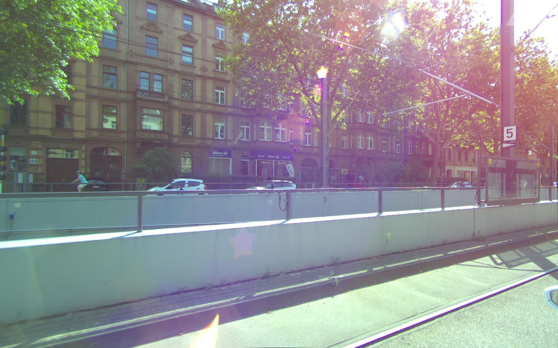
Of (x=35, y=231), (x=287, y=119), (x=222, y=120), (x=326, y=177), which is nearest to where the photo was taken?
(x=35, y=231)

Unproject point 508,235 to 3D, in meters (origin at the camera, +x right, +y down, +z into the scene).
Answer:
(5.45, 1.37, 6.85)

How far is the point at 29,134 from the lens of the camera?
23803 mm

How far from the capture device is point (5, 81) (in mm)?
15322

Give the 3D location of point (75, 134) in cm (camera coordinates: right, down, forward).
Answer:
(-1831, -353, 2543)

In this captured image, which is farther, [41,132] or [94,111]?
[94,111]

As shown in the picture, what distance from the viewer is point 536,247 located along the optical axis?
6274mm

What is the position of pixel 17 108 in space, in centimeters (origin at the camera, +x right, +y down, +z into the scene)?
(-2188, -539, 2372)

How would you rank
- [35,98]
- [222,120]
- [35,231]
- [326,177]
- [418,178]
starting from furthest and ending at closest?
[418,178]
[222,120]
[35,98]
[326,177]
[35,231]

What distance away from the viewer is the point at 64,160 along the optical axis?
82.8 ft

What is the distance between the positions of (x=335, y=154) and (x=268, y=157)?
38.7 feet

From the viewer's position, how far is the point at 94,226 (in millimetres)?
9552

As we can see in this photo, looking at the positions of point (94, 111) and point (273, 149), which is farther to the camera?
point (273, 149)

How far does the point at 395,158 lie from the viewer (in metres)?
47.8

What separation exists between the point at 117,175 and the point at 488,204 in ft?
95.6

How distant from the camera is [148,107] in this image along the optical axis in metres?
27.7

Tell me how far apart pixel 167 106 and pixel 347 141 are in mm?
24905

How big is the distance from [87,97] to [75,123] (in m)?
2.53

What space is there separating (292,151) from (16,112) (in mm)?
26972

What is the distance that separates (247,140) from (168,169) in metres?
11.3

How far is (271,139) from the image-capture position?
34.0 m

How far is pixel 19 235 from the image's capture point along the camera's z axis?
861 centimetres

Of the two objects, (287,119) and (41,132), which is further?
(287,119)
